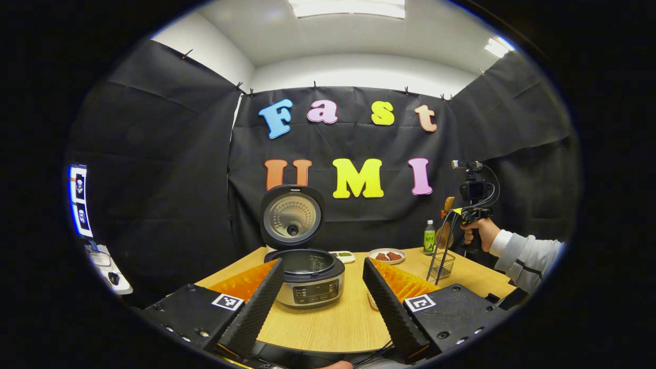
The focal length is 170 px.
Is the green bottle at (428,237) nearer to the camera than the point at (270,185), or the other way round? the green bottle at (428,237)
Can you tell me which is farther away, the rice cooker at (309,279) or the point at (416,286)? the rice cooker at (309,279)
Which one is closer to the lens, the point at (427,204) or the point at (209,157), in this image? the point at (209,157)
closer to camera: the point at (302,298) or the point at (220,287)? the point at (220,287)
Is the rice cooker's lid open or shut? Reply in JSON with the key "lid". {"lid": "open"}
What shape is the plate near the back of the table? Round
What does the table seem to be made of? Light-colored wood
